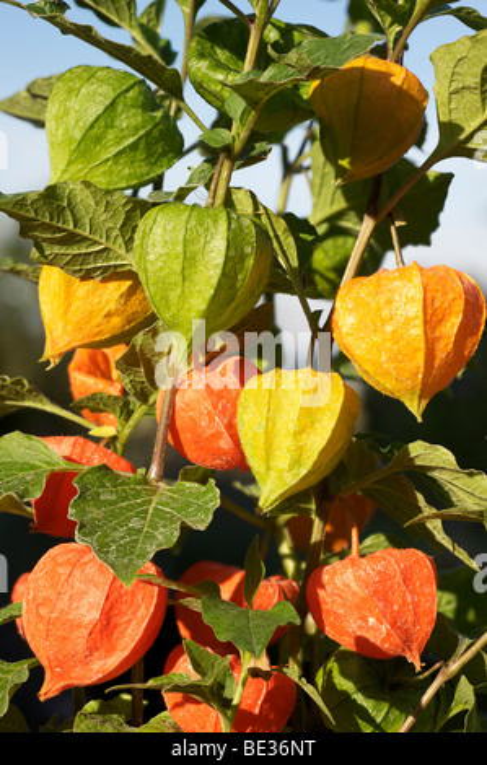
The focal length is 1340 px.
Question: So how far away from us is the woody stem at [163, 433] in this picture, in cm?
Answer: 47.7 cm

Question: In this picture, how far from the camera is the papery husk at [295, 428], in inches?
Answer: 17.9 in

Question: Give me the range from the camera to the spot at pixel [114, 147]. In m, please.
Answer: 0.489 m

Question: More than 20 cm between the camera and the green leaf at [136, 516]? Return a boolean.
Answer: true

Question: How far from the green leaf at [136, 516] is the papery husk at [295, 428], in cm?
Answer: 6.2 cm

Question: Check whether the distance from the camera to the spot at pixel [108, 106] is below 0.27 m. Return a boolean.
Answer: false

